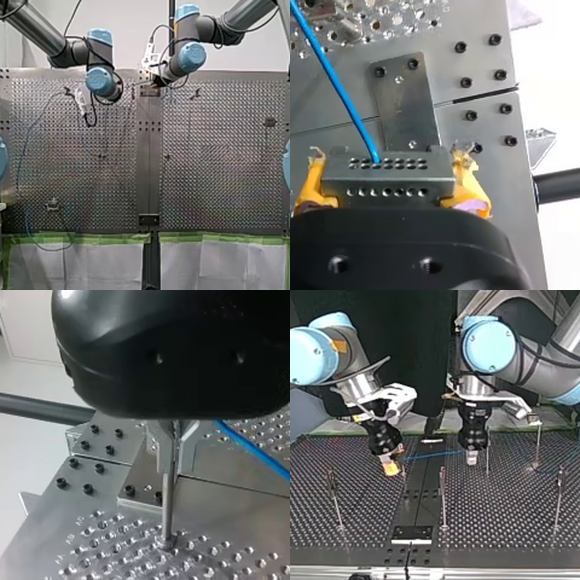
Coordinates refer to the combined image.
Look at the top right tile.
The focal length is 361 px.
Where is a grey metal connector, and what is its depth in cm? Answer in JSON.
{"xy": [387, 181], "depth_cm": 11.6}
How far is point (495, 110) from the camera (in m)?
0.328
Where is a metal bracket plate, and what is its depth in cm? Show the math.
Location: (404, 103)
Edge pixels: (376, 110), (432, 99)
Size in pixels = sqrt((432 - 376)^2 + (110 - 99)^2) = 57 px
Real size ≈ 5.2 cm
Distance = focal length * real size / size in pixels = 361 * 5.2 / 57 = 32.9 cm
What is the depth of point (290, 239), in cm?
8.2
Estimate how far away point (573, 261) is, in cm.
37.9
